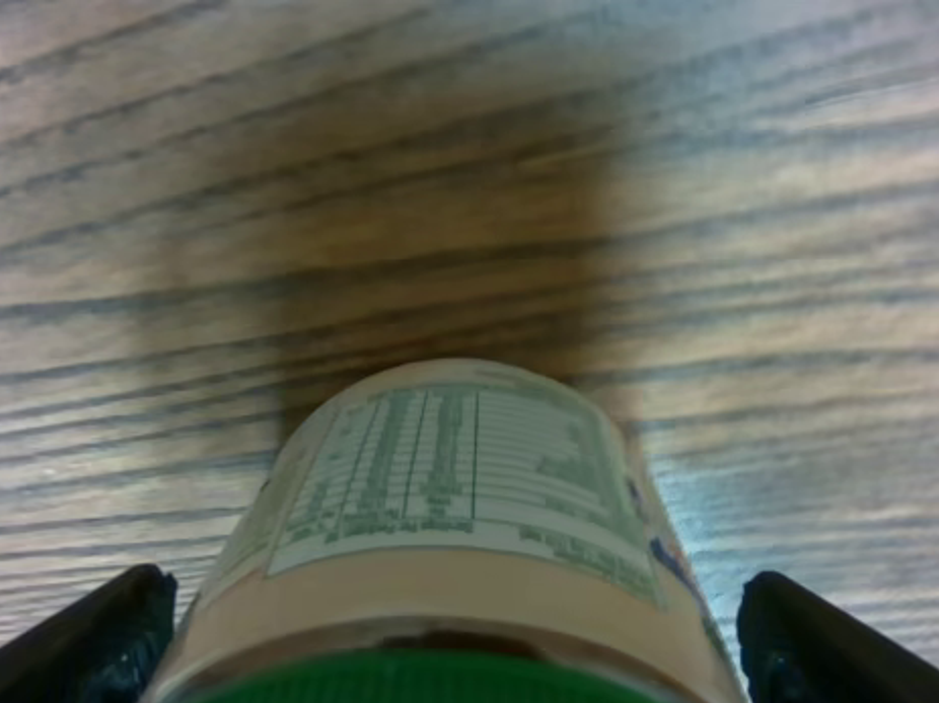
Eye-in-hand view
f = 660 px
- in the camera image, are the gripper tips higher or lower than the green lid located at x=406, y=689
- higher
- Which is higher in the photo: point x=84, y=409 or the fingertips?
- point x=84, y=409
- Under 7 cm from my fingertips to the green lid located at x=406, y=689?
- yes
